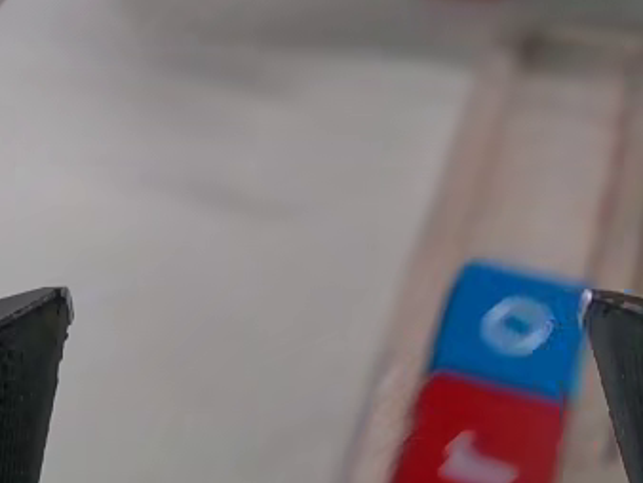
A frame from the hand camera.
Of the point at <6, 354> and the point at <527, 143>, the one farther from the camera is the point at <527, 143>.
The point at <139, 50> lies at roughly 25.5 cm from the camera.
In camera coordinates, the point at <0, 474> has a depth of 7.3 cm.
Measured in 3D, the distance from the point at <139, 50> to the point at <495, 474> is 18.0 cm.
